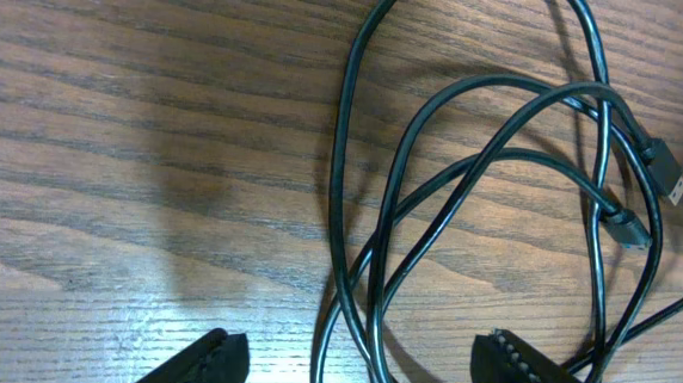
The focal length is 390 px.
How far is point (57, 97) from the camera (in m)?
0.116
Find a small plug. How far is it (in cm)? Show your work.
Location: (623, 226)
Edges: (615, 239), (639, 220)
Apparent span = sqrt((639 - 615)^2 + (239 - 220)^2) = 31 px
Real span ≈ 1.3 cm
Depth = focal length * real span / apparent span = 390 * 1.3 / 31 = 16.4 cm
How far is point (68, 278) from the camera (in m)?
0.123
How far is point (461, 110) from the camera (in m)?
0.153
